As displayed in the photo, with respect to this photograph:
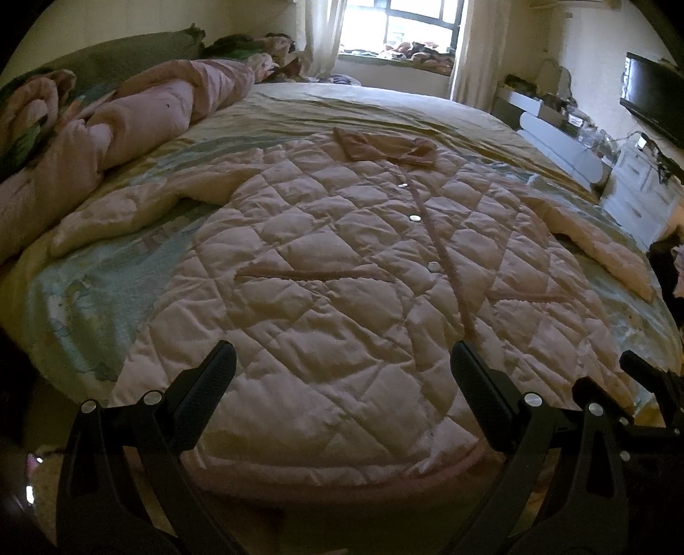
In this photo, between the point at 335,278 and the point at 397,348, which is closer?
the point at 397,348

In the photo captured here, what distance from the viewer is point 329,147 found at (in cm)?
48.1

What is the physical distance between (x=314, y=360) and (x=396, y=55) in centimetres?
311.7

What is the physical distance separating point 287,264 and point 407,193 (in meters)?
0.23

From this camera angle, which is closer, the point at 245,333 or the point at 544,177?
the point at 245,333

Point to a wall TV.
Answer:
(654, 98)

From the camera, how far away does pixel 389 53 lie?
2.10 m

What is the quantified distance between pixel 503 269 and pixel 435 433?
216 millimetres

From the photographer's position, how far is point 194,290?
215mm

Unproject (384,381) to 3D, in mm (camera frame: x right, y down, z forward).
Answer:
(29, 72, 163)

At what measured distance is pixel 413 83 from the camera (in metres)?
2.21

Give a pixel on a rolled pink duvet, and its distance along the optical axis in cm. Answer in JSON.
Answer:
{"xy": [150, 119], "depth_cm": 52.5}

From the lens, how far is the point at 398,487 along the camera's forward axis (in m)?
0.12

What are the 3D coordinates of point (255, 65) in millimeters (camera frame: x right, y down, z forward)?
(-630, -1520, 1410)

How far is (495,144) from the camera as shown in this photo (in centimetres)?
75.8

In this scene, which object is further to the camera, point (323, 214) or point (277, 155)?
point (277, 155)

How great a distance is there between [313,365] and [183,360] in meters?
0.10

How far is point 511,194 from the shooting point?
39.8 cm

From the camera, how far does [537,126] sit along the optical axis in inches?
58.37

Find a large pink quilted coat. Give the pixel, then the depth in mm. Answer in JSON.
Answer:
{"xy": [342, 277], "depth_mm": 236}
